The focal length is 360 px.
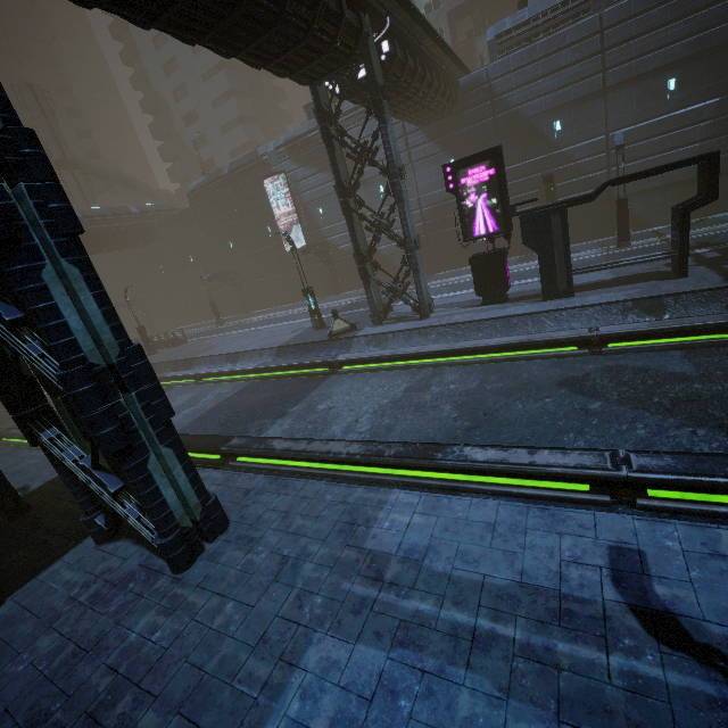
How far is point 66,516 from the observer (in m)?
8.86

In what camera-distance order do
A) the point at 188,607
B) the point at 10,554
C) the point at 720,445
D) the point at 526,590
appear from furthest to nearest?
the point at 10,554, the point at 720,445, the point at 188,607, the point at 526,590

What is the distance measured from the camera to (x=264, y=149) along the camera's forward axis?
3225cm

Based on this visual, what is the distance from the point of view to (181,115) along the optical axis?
50.3m

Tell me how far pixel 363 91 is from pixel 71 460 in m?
15.6

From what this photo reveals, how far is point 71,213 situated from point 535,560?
769 centimetres

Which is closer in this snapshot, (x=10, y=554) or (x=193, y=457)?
(x=10, y=554)

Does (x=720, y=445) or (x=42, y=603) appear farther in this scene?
(x=720, y=445)

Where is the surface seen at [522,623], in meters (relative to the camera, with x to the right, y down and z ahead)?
(1.72, 2.82, 3.95)

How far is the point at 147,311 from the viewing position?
48.0 m

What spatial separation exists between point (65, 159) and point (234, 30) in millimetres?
49584

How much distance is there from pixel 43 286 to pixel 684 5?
2984 cm

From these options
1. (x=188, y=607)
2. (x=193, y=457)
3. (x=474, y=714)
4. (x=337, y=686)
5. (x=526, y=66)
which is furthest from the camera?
(x=526, y=66)

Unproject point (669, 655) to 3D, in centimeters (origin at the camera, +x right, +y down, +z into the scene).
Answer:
(282, 270, 337)

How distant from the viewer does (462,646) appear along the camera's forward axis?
390cm

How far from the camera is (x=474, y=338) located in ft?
48.1

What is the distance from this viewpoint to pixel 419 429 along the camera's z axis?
10281 mm

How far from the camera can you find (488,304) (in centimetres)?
1622

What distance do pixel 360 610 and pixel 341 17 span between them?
15457 millimetres

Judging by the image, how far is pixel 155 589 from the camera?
586 centimetres

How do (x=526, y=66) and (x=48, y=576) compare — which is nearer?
(x=48, y=576)

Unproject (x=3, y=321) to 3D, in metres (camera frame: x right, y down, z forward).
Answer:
(-5.06, -0.60, 5.12)

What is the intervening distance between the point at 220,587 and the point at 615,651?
5090 millimetres
